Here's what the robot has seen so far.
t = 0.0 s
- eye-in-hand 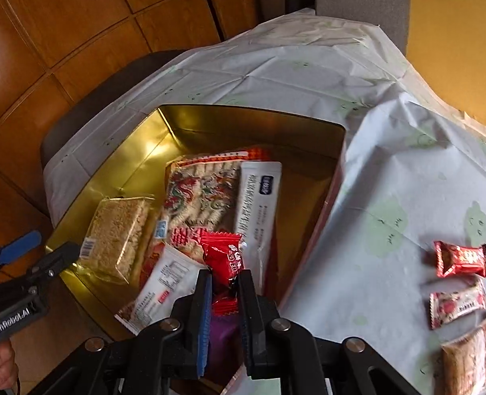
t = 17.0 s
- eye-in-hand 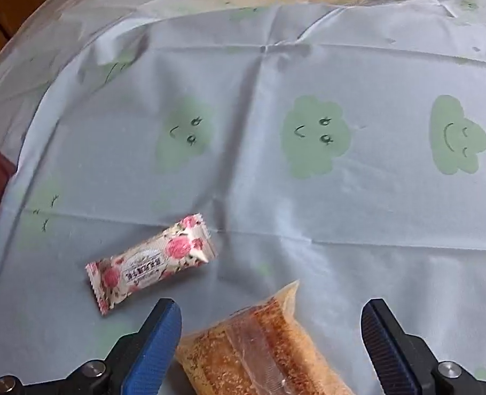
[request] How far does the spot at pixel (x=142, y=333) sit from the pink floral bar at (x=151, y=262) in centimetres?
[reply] 8.8 centimeters
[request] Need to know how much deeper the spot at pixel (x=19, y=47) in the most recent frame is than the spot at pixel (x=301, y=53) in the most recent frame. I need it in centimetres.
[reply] 19.8 centimeters
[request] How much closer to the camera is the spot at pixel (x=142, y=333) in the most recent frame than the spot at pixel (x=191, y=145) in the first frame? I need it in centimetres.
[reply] 25.5 centimeters
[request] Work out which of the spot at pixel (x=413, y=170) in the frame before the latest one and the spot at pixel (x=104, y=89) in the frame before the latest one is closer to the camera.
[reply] the spot at pixel (x=413, y=170) in the frame before the latest one
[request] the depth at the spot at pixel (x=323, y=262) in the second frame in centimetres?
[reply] 16.8 centimeters
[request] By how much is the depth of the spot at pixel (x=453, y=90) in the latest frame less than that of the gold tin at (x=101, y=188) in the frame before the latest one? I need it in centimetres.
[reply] 9.8 centimeters
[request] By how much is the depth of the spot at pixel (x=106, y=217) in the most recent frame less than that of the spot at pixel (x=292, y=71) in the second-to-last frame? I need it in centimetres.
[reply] 20.0 centimeters
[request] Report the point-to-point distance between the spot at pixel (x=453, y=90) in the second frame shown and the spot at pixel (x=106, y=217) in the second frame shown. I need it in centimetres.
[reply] 26.8 centimeters
